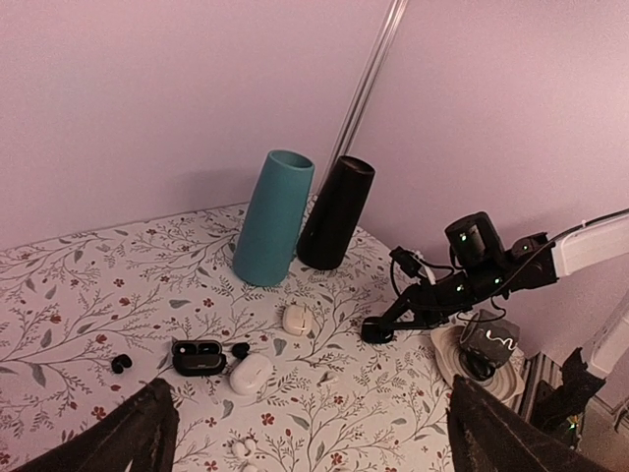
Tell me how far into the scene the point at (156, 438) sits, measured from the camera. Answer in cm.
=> Around 8.2 centimetres
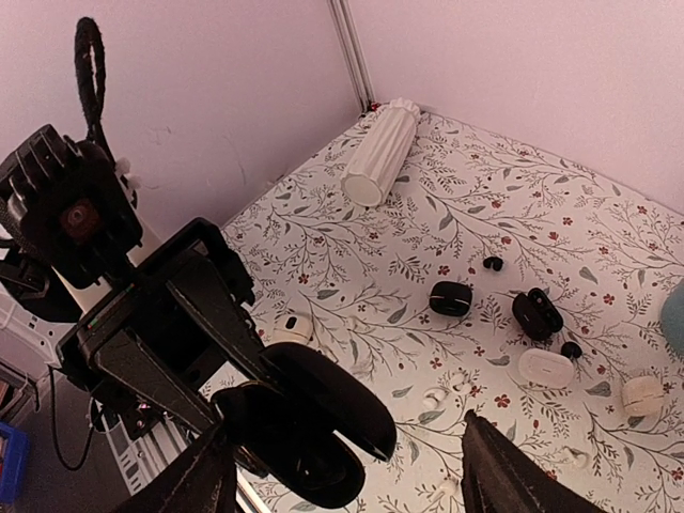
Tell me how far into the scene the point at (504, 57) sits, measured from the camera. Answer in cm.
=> Around 51.1 centimetres
